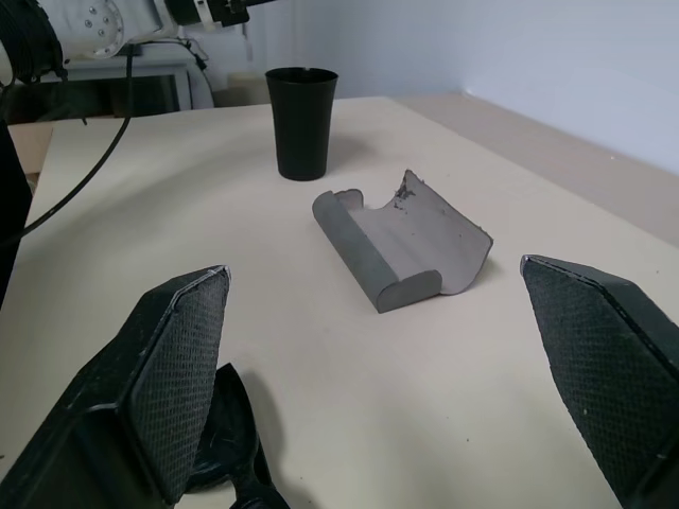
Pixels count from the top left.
Give an estimate of the distance between the surface at (168, 431) and the surface at (582, 197). (in centimeters) Going straight from the surface at (168, 431) to the surface at (582, 197) covers 55.6 cm.
Give an estimate of the distance between the surface at (140, 467) and the surface at (179, 341). (in centimeters) Going straight from the surface at (140, 467) to the surface at (179, 341) covers 1.9 cm.
Give an estimate of the distance between the surface at (87, 372) and the surface at (220, 299). (in centimeters) Going straight from the surface at (87, 372) to the surface at (220, 299) covers 3.7 cm.
is the surface at (87, 372) more distant from the lens than the surface at (220, 299)
Write 1 for yes and 0 for no. 0
Guess how far the surface at (179, 341) is from the lens. (in centimeters) The depth at the surface at (179, 341) is 7.1 cm.
What's the range from the camera to the surface at (582, 197) (centimeters)? From the lens, the surface at (582, 197) is about 50.5 cm away.
For my depth test, please say which of the surface at (387, 223) and the surface at (140, 467) is the farther object. In terms of distance to the camera, between the surface at (387, 223) and the surface at (140, 467) the larger belongs to the surface at (387, 223).
